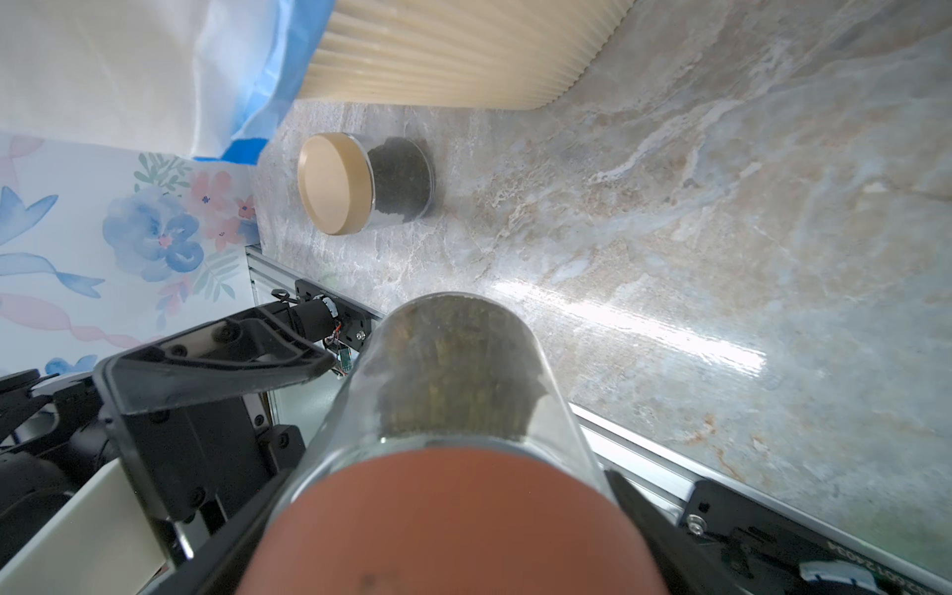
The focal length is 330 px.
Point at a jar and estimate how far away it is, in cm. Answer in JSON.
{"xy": [365, 178], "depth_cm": 28.2}
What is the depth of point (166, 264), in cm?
62.8
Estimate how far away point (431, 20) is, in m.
0.121
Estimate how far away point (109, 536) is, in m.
0.134
